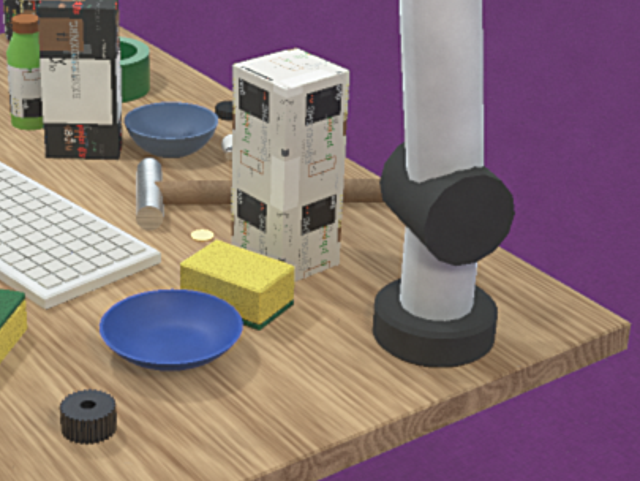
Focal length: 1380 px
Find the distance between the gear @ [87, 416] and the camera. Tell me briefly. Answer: Estimated at 40.5 inches.
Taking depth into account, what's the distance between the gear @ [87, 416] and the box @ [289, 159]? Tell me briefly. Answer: Close to 11.9 inches.
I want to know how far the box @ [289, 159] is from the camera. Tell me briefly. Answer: The box @ [289, 159] sits about 47.2 inches away.
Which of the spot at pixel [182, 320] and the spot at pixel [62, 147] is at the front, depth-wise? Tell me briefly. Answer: The spot at pixel [182, 320], I think.
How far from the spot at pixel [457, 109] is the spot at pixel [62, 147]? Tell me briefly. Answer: I'd say 22.3 inches.
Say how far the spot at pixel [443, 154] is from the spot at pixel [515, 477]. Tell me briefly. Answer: Just about 54.5 inches.
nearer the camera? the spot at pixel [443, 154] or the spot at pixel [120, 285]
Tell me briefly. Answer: Looks like the spot at pixel [443, 154].
